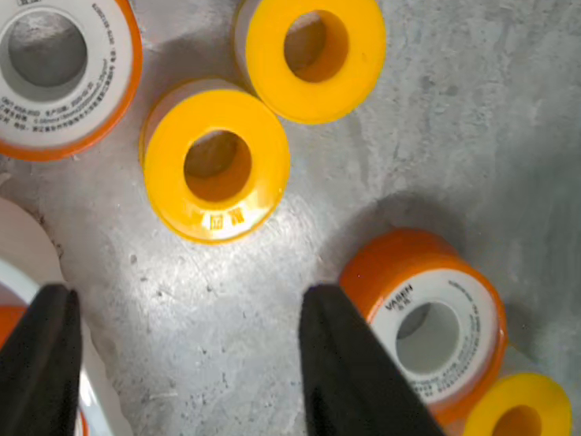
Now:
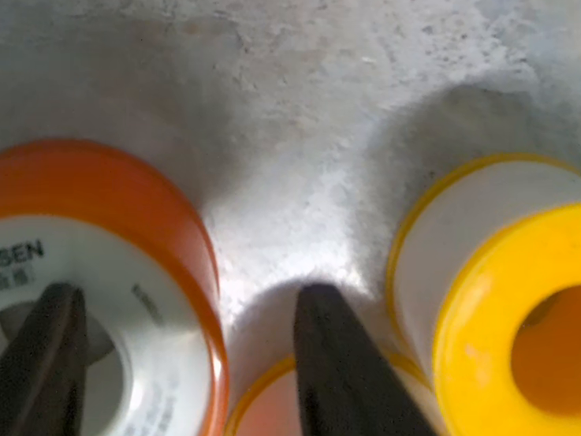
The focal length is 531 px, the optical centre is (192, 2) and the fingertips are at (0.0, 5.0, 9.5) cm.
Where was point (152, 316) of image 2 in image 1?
[103, 21]
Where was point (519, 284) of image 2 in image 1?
[285, 8]
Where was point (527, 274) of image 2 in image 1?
[289, 3]
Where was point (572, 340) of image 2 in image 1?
[315, 46]
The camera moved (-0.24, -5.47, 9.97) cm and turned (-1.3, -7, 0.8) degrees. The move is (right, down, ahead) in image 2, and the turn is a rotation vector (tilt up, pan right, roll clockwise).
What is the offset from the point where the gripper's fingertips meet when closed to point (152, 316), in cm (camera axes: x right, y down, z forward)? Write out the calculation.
Match in image 1: (103, 21)
Lens distortion: small
Without the rotation = (103, 21) rotated by (1.3, 7, -0.8) degrees = (169, 10)
Disparity in y = 10 - 316 = -306 px
Pixels from centre = 10 - 2 = 8 px
Depth = (focal length × move down - pixels from centre × move ahead) / disparity = (531 × (-5.47) - 8 × 9.97) / (-306) = (-2904.57 - 79.76) / (-306) = -2984.33 / (-306) = 9.8 cm
Right of the camera ≈ -0.7 cm
Down from the camera ≈ 5.4 cm
Offset = (right, down, depth) - fingertips = (-0.7, 5.4, 9.8) - (0.0, 5.0, 9.5) = (-0.7, 0.4, 0.3) cm
Would the fingertips close on that exact spot? yes
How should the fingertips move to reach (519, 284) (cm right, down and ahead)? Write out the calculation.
Match in image 1: (285, 8)
Lens distortion: small
Without the rotation = (285, 8) rotated by (1.3, 7, -0.8) degrees = (354, -6)
Disparity in y = -6 - 284 = -290 px
Pixels from centre = -6 - 2 = -8 px
Depth = (focal length × move down - pixels from centre × move ahead) / disparity = (531 × (-5.47) - (-8) × 9.97) / (-290) = (-2904.57 - (-79.76)) / (-290) = -2824.81 / (-290) = 9.7 cm
Right of the camera ≈ 6.0 cm
Down from the camera ≈ 4.8 cm
Offset = (right, down, depth) - fingertips = (6.0, 4.8, 9.7) - (0.0, 5.0, 9.5) = (6.0, -0.2, 0.2) cm
Would the fingertips close on that exact spot? no
